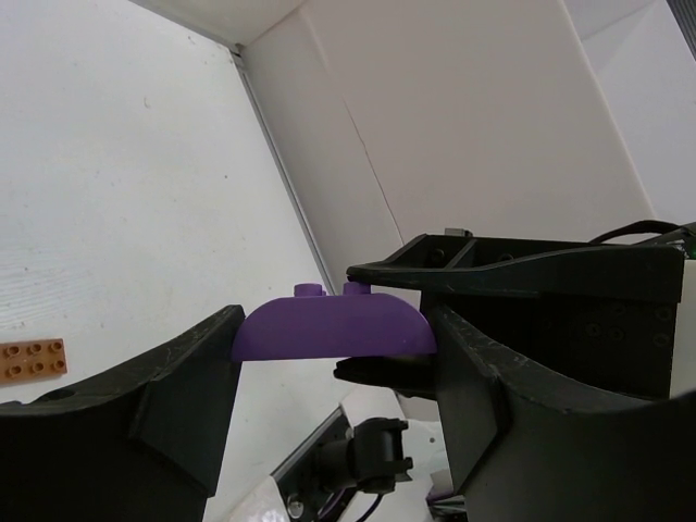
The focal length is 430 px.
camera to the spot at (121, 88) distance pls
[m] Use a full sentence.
The estimated depth of the spot at (121, 88) from the camera is 0.548 metres.
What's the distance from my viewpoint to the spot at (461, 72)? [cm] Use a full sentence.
In camera coordinates, the spot at (461, 72) has a depth of 73.8 centimetres.
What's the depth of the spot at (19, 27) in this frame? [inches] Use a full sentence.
Measured from the camera, the spot at (19, 27) is 17.9 inches away.
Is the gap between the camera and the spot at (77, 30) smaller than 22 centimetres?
nope
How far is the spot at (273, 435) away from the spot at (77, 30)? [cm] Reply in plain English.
Straight-line distance, the spot at (273, 435) to the spot at (77, 30): 56.7 centimetres.
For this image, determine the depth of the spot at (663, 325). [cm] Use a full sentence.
The z-distance from the camera to the spot at (663, 325) is 16.0 centimetres.
